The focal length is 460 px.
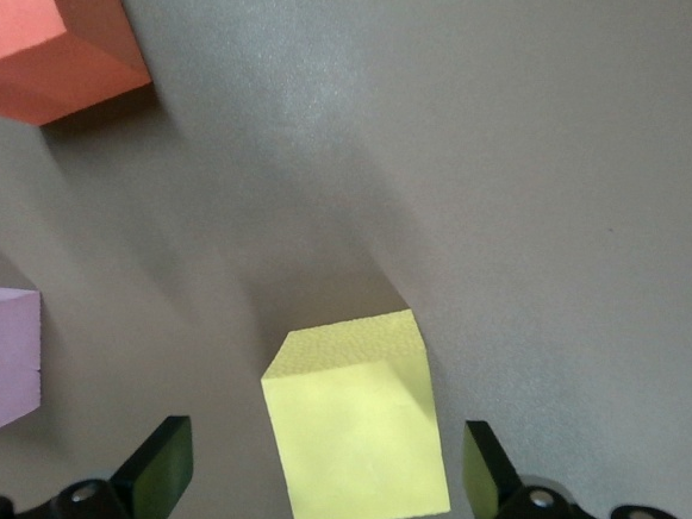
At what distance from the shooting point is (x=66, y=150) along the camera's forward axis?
8.66 inches

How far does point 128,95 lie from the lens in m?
0.215

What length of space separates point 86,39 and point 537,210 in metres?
0.195

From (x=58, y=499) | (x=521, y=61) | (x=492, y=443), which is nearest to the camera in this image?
(x=58, y=499)

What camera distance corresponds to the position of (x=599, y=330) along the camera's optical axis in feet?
0.708

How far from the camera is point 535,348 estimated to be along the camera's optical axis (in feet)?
0.717

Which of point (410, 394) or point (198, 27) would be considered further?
point (198, 27)

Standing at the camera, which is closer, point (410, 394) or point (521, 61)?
point (410, 394)

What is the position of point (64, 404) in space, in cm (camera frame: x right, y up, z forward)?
(-14.4, -7.4, 23.6)

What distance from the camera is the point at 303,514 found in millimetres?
169

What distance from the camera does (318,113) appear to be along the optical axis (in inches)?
8.32

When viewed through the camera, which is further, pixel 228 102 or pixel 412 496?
pixel 228 102

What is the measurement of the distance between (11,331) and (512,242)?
235 millimetres

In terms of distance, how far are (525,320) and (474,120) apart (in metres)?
0.096

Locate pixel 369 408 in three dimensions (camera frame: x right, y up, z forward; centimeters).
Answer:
(0.8, -5.3, 16.2)

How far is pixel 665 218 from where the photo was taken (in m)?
0.208

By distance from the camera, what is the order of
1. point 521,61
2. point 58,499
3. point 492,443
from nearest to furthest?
point 58,499 → point 492,443 → point 521,61

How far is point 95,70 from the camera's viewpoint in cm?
18.8

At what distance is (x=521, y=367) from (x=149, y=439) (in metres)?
0.167

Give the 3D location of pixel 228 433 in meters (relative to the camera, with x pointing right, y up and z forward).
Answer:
(-0.060, -0.088, 0.233)

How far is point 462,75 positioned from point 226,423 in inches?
7.92

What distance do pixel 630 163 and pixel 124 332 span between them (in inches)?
9.96

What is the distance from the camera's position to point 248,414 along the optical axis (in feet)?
0.757
